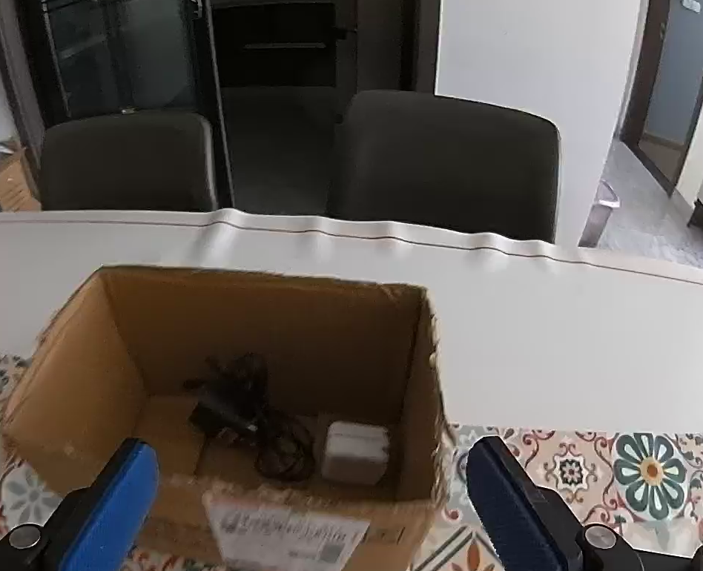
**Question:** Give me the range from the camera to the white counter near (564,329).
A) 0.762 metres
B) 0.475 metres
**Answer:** B

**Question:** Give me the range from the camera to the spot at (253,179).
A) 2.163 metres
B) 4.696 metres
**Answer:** A

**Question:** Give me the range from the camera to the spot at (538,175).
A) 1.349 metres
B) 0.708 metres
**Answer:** B

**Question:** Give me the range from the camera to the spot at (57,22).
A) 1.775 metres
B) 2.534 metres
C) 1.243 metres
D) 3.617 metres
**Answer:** C

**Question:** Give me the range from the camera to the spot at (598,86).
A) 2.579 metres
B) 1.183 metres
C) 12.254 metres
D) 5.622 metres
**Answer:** B

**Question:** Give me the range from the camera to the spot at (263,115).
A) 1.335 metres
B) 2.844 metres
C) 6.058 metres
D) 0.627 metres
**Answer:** B

